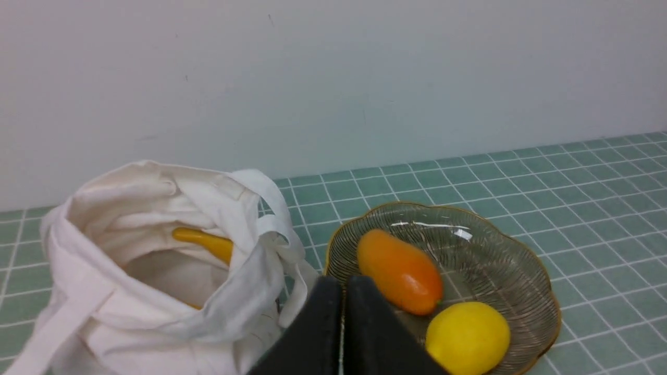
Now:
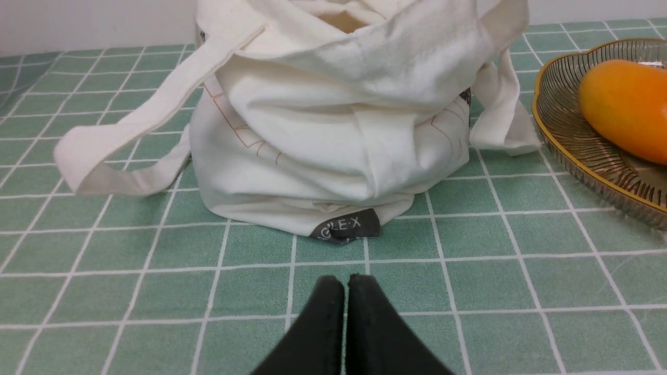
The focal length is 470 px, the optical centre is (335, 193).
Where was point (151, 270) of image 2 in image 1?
out of view
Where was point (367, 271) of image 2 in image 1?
out of view
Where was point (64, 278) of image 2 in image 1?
out of view
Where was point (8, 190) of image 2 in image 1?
out of view
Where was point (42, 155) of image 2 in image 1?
out of view
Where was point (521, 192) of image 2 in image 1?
hidden
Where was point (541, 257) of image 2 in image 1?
out of view
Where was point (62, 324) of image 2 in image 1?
out of view
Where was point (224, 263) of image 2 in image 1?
out of view
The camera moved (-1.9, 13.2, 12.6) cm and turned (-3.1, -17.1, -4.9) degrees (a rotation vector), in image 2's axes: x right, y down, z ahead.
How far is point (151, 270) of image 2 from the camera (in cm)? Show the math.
Match in image 1: out of view, so can't triangulate
Estimated depth ≈ 29.5 cm
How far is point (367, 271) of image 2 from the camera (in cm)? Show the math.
Match in image 1: out of view, so can't triangulate
Estimated depth ≈ 28.8 cm
